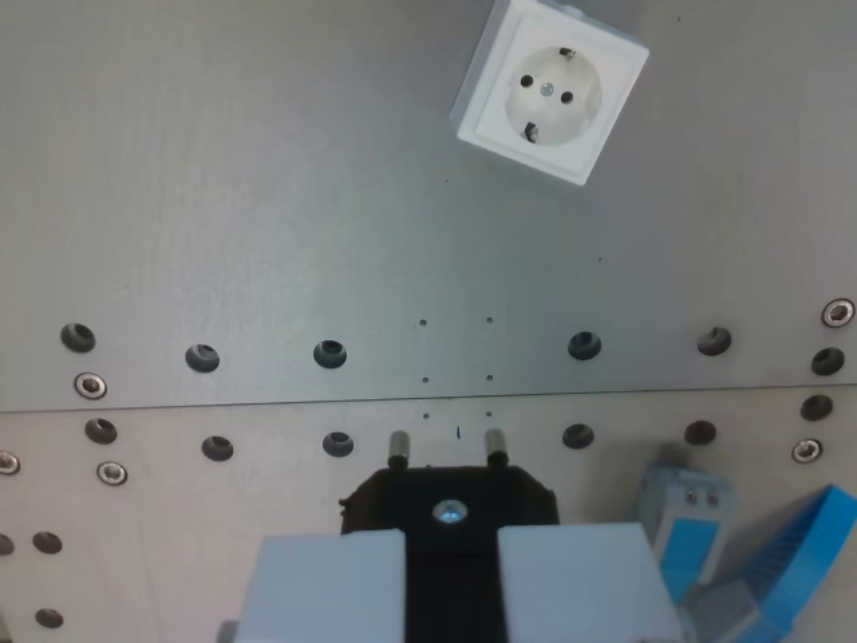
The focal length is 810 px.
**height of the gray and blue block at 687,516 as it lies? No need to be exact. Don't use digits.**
Four centimetres.

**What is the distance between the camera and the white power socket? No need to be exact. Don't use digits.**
Thirty-five centimetres.

